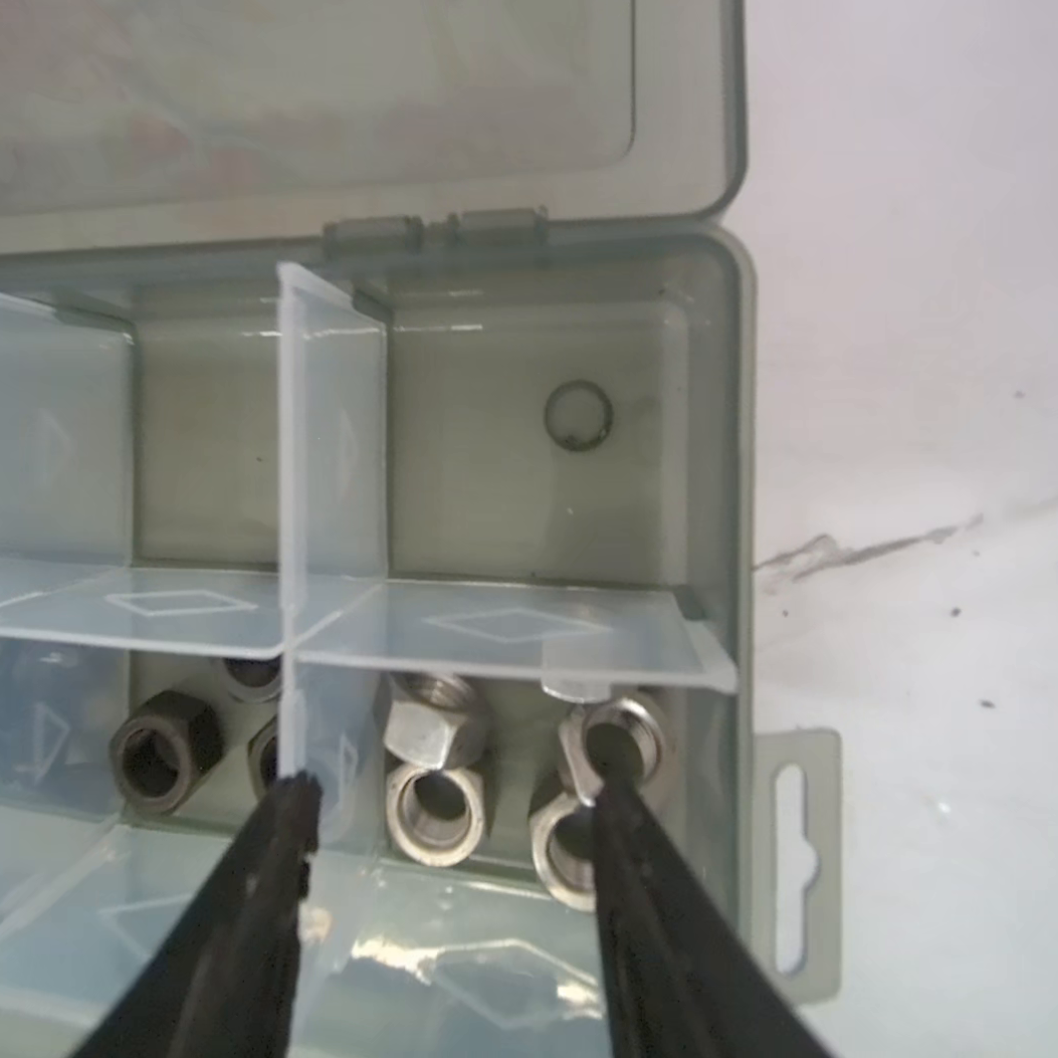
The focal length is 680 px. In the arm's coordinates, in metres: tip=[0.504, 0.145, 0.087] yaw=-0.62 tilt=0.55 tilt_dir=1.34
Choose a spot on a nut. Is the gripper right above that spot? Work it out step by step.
Nut: at (439, 712)
Spot straight below the gripper: (504, 668)
Offset right in the picture ~ -0.011 m
Offset up in the picture ~ -0.003 m
Picture right, in the arm's axes = (cos(yaw), sin(yaw)) = (cos(-0.62), sin(-0.62)) = (0.814, -0.581)
Picture up, in the arm's axes = (-sin(yaw), cos(yaw)) = (0.581, 0.814)
Move = offset right * picture right + offset up * picture up = -0.011 * (0.814, -0.581) + (-0.003) * (0.581, 0.814) = (-0.011, 0.004) m
Goal = tip + move = (0.504, 0.145) + (-0.011, 0.004) = (0.493, 0.149) m
Length of the move = sqrt((-0.011)**2 + 0.004**2) = 0.012 m
Lined up (within 0.02 m)? 0.012 < 0.02, so yes
